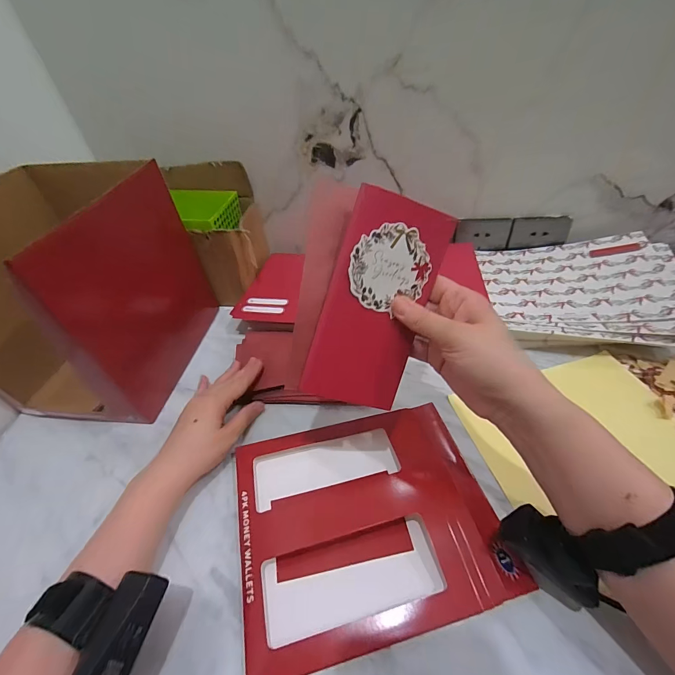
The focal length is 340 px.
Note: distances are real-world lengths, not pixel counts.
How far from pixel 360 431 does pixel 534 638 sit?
218 millimetres

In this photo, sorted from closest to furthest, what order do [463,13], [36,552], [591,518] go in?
[591,518] → [36,552] → [463,13]

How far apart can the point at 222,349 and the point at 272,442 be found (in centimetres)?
19.3

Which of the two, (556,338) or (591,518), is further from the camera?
(556,338)

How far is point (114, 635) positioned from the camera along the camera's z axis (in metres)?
0.227

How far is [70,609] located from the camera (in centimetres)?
24.5

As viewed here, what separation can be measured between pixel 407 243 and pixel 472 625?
0.306 metres

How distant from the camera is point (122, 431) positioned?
42.0 centimetres

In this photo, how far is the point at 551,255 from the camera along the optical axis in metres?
0.527

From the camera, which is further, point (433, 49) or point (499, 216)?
point (499, 216)

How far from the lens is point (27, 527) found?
0.351 meters

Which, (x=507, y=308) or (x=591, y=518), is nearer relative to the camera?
(x=591, y=518)

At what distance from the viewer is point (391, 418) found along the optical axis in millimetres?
392

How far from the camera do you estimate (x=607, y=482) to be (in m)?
0.218

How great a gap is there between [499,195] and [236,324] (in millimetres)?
453

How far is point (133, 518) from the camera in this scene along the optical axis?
28.9 cm

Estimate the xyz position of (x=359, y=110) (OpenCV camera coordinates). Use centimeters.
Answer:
(3.0, -31.2, 46.6)

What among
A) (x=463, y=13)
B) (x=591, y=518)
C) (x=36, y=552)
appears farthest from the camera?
(x=463, y=13)

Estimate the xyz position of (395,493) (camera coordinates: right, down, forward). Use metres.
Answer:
(0.058, 0.156, 0.338)

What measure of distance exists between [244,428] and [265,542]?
0.416ft

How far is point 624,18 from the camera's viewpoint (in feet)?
1.270

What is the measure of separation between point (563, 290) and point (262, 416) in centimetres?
44.4

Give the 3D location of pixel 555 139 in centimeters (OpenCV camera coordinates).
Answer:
(29.9, -27.2, 46.5)
